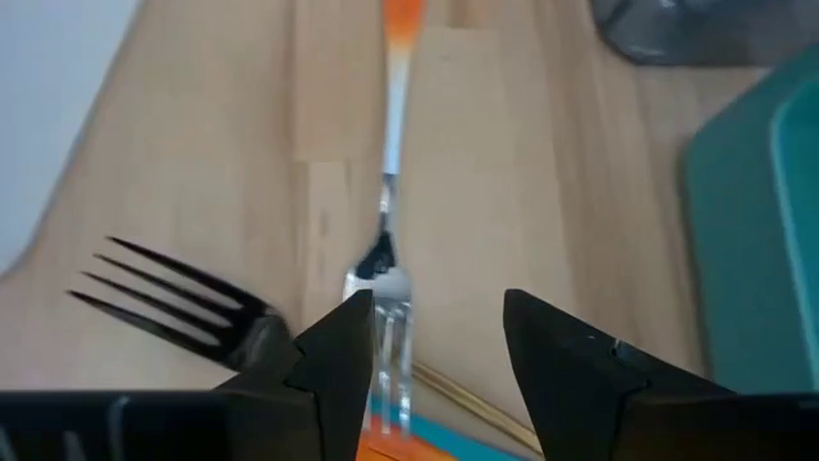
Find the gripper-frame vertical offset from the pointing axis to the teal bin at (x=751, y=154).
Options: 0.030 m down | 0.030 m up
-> 0.030 m up
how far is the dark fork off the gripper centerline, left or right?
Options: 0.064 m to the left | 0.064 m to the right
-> 0.064 m to the left
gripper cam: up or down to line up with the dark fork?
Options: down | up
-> down
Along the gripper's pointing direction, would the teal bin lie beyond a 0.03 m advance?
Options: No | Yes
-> Yes
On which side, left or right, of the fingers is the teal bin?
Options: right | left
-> right
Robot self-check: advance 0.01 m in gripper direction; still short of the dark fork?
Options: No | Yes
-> Yes
